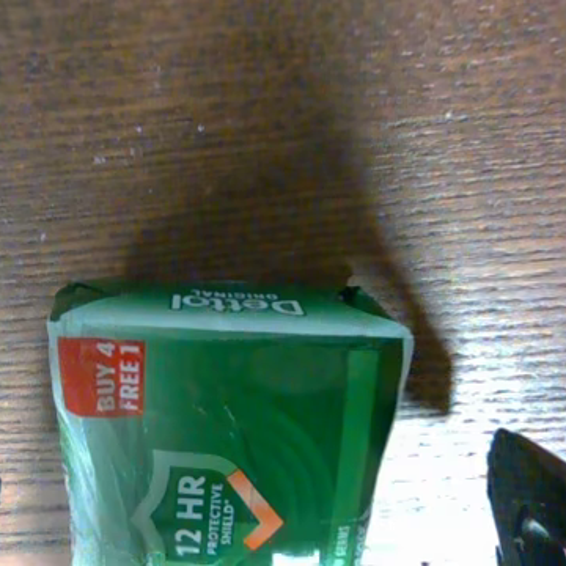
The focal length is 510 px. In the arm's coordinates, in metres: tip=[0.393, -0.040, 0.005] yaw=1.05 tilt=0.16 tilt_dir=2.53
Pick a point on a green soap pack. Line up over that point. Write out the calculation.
Green soap pack: at (227, 382)
Going straight down, the gripper lands at: (212, 468)
Gap right in the picture: about 0.003 m
Gap up in the picture: about 0.026 m
Picture right, in the arm's axes = (cos(yaw), sin(yaw)) = (cos(1.05), sin(1.05)) = (0.498, 0.867)
Picture up, in the arm's axes = (-sin(yaw), cos(yaw)) = (-0.867, 0.498)
Move = gap right * picture right + gap up * picture up = 0.003 * (0.498, 0.867) + 0.026 * (-0.867, 0.498) = (-0.021, 0.016) m
Target = tip + move = (0.393, -0.040) + (-0.021, 0.016) = (0.372, -0.024) m
Length of the move = sqrt((-0.021)^2 + 0.016^2) = 0.026 m
Lined up before moving (within 0.02 m)? 0.026 >= 0.02, so no
